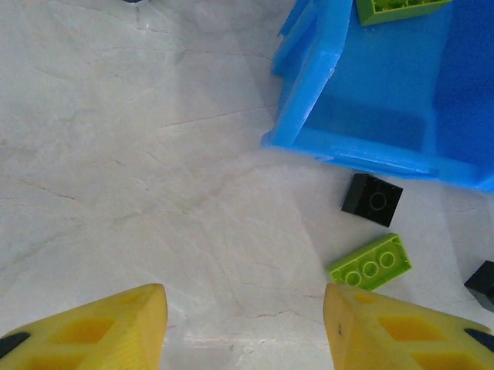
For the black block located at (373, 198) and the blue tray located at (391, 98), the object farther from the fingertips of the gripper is the blue tray.
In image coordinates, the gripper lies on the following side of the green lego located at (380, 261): left.
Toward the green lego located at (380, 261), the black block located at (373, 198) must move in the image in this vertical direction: down.
